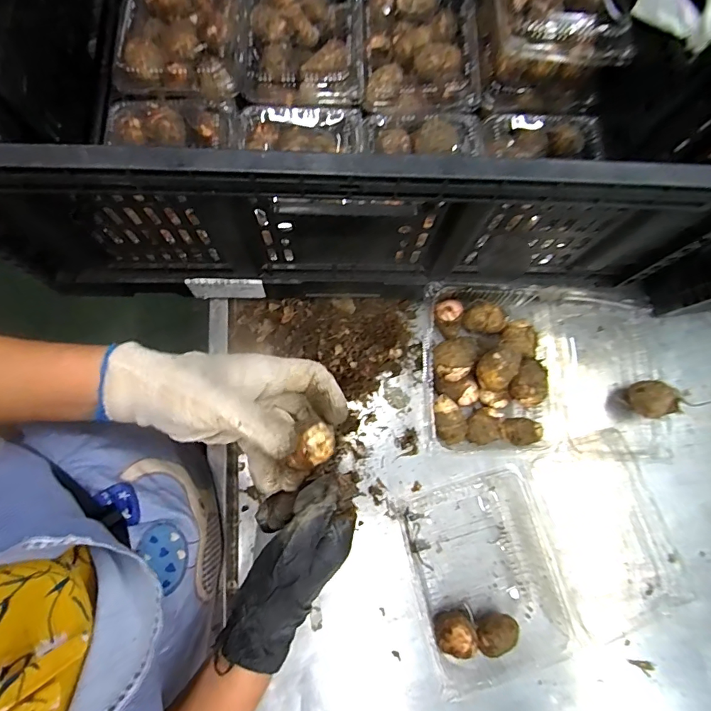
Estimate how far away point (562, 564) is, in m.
0.40
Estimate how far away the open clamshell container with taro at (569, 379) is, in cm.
45.6
